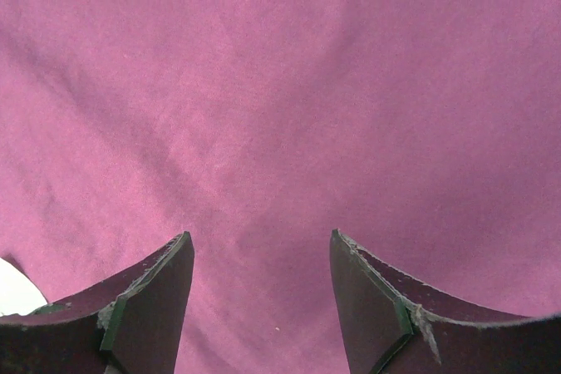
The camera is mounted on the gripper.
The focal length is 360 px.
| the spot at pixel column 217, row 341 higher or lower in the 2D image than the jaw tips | lower |
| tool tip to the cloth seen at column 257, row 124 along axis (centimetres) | 6.7 |
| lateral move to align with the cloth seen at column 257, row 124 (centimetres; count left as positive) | +0.2 |
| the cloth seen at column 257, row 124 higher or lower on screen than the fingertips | higher |
